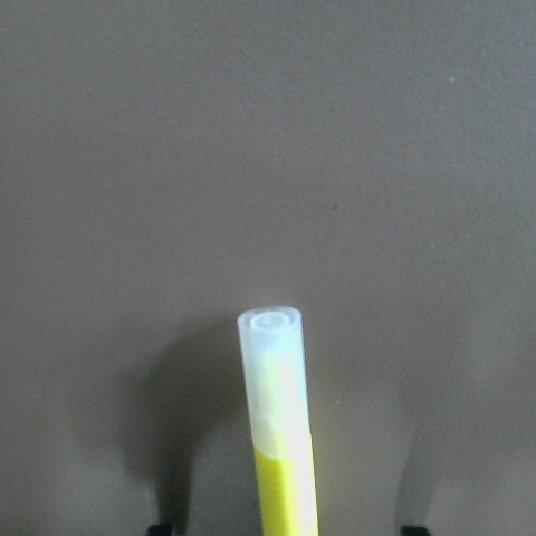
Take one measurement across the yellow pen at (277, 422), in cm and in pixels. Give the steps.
Real size ≈ 1.5 cm
Endpoints: (250, 424), (308, 420)
Size in the image = sqrt((308 - 250)^2 + (424 - 420)^2) = 58 px
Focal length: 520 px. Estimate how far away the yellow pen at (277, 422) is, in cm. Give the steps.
Distance = focal length * real size / size in the image = 520 * 1.5 / 58 = 13.4 cm
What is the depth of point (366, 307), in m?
0.133
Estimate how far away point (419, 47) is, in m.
0.114
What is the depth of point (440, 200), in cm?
12.4
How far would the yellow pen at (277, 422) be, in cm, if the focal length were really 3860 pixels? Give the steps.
Distance = focal length * real size / size in the image = 3860 * 1.5 / 58 = 99.8 cm
